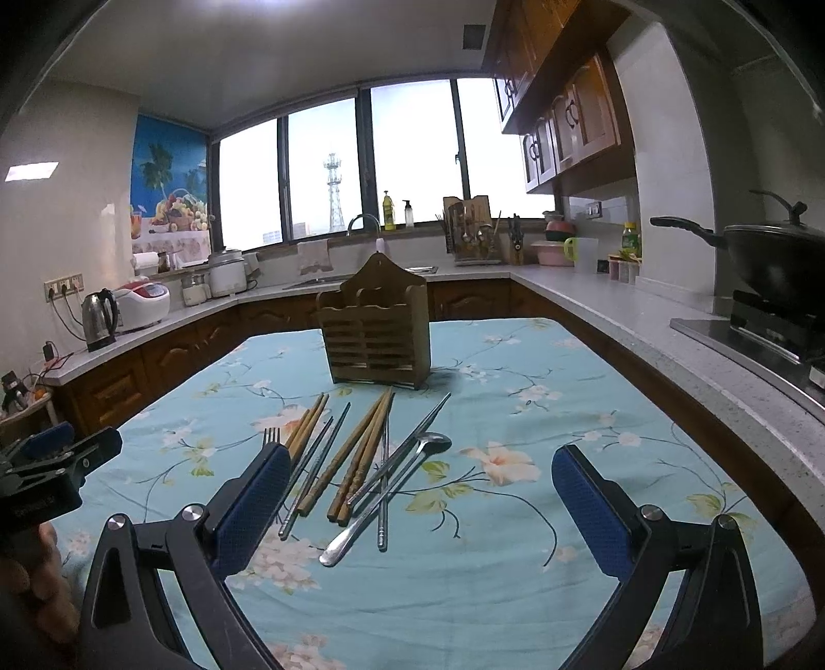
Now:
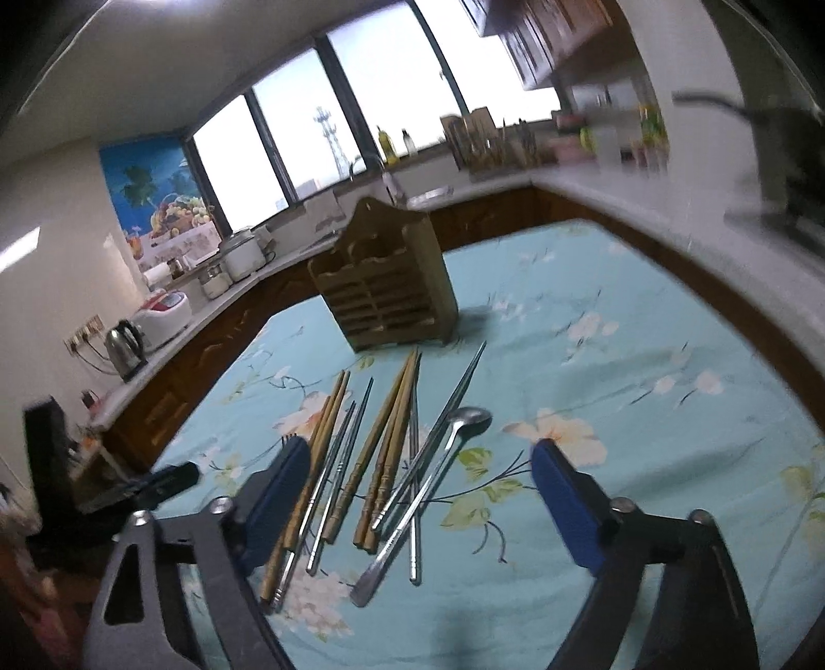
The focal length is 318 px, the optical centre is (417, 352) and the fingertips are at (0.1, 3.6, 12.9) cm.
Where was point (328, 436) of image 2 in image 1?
[306, 439]
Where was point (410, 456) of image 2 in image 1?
[380, 461]
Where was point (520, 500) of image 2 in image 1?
[471, 497]
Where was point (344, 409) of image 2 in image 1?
[322, 422]
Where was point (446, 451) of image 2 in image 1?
[412, 460]
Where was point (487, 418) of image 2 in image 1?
[448, 442]
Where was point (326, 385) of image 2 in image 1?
[306, 401]
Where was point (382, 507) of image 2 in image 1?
[355, 492]
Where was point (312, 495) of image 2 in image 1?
[288, 479]
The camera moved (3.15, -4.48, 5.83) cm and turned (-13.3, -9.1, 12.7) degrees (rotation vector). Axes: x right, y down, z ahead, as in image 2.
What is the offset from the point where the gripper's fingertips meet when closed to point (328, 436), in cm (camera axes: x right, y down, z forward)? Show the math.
In image 1: (306, 439)
Lens distortion: small
Corrected for the turn = (306, 439) rotated by (13.3, 9.1, -12.7) degrees = (375, 377)
Shift in y = 377 - 436 = -59 px
Pixels from centre = 377 - 352 = 25 px
Depth = (focal length * move down - pixels from centre * move ahead) / shift = (318 * (-4.48) - 25 * 5.83) / (-59) = (-1424.64 - 145.75) / (-59) = -1570.39 / (-59) = 26.6 cm
Right of the camera ≈ -7.8 cm
Down from the camera ≈ 7.4 cm
From the fingertips = (right, down, depth) - fingertips = (-7.8, 7.4, 26.6) - (0.1, 3.6, 12.9) = (-7.9, 3.8, 13.7) cm
Is that point where the fingertips would close? no
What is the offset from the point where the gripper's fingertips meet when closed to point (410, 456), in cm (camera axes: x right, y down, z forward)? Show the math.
In image 1: (380, 461)
Lens distortion: small
Corrected for the turn = (380, 461) rotated by (13.3, 9.1, -12.7) degrees = (447, 383)
Shift in y = 383 - 456 = -73 px
Pixels from centre = 383 - 352 = 31 px
Depth = (focal length * move down - pixels from centre * move ahead) / shift = (318 * (-4.48) - 31 * 5.83) / (-73) = (-1424.64 - 180.73) / (-73) = -1605.37 / (-73) = 22.0 cm
Right of the camera ≈ -0.5 cm
Down from the camera ≈ 7.5 cm
From the fingertips = (right, down, depth) - fingertips = (-0.5, 7.5, 22.0) - (0.1, 3.6, 12.9) = (-0.6, 3.9, 9.1) cm
Is that point where the fingertips would close? no
